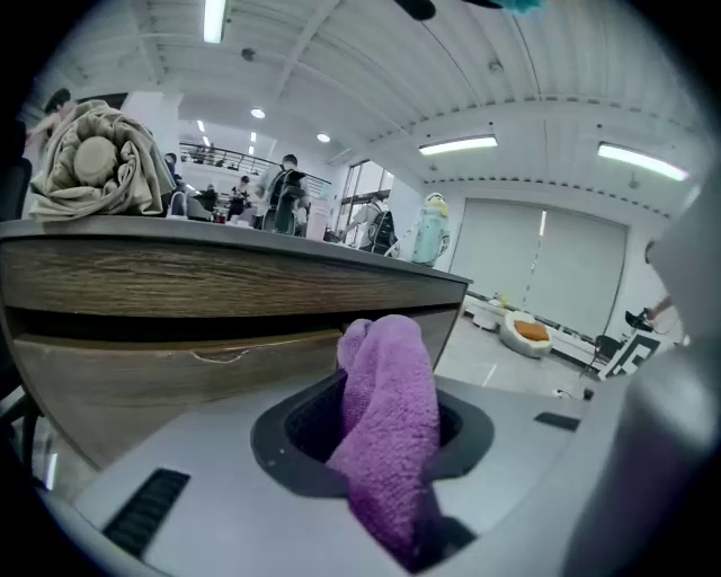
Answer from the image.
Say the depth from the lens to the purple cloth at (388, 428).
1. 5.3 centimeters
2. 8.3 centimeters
1.
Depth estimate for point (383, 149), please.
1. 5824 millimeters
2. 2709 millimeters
2.
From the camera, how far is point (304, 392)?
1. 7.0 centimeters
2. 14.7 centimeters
1.
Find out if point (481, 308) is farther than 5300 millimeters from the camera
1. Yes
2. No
2.
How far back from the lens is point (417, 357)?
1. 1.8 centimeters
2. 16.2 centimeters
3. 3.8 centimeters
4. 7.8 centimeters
4.
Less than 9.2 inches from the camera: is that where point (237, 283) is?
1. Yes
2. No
1.
